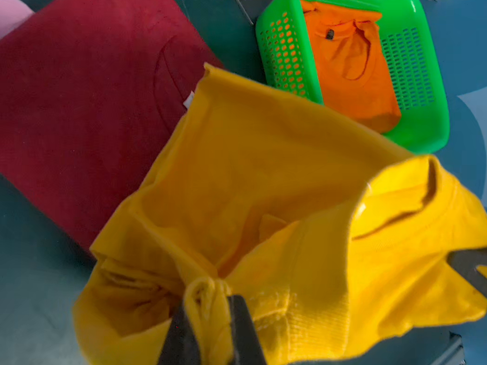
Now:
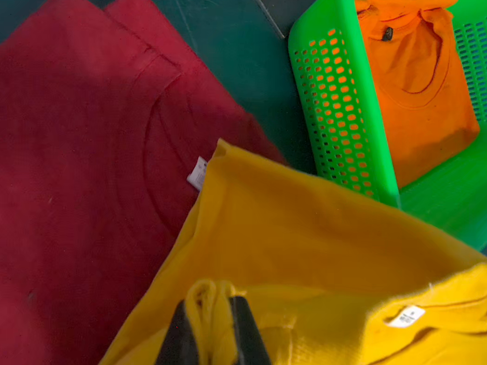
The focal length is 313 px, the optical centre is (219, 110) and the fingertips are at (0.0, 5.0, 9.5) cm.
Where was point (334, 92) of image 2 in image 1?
[286, 59]
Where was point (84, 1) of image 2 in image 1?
out of view
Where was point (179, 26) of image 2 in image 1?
[179, 3]
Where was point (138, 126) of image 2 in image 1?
[151, 61]
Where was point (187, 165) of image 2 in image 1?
[182, 94]
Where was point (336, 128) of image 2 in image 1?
[288, 86]
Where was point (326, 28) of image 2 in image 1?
[280, 12]
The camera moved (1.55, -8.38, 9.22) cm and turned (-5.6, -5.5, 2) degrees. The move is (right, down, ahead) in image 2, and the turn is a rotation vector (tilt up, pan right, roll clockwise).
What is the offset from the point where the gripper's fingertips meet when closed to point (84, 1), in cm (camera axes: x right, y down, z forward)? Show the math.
Match in image 1: out of view, so can't triangulate
Depth ≈ 20.3 cm
Right of the camera ≈ -8.7 cm
Down from the camera ≈ -6.7 cm
From the fingertips = (right, down, depth) − fingertips = (-8.7, -6.7, 20.3) − (0.0, 5.0, 9.5) = (-8.7, -11.7, 10.8) cm
Between the fingers? no
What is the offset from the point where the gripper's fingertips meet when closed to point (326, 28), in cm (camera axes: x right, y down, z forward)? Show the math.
Match in image 1: (280, 12)
Lens distortion: small, but non-square pixels can throw off triangulation
Depth ≈ 24.1 cm
Right of the camera ≈ 8.3 cm
Down from the camera ≈ -6.0 cm
From the fingertips = (right, down, depth) − fingertips = (8.3, -6.0, 24.1) − (0.0, 5.0, 9.5) = (8.3, -11.0, 14.6) cm
Between the fingers? no
